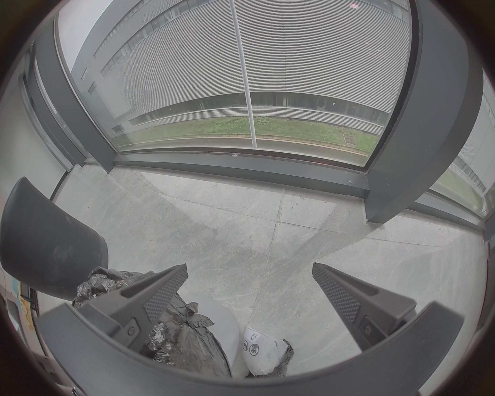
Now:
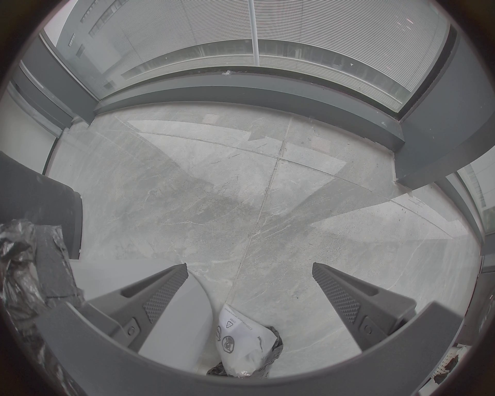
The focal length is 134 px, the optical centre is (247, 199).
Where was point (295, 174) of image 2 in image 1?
[289, 231]
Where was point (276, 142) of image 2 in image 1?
[274, 209]
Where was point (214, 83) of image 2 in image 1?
[227, 164]
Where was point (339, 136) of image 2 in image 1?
[318, 198]
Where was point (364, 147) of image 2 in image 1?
[337, 201]
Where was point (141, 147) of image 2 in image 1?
[171, 209]
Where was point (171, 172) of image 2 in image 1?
[201, 232]
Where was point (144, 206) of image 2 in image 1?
[179, 257]
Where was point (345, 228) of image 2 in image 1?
[327, 263]
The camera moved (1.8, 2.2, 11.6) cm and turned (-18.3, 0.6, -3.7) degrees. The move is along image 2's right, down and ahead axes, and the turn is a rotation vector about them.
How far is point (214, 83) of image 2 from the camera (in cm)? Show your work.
Same point in image 1: (227, 164)
Lens distortion: too large to triangulate
Depth ≈ 23.8 cm
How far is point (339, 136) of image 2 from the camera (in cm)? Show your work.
Same point in image 1: (318, 198)
Lens distortion: too large to triangulate
Depth ≈ 21.2 cm
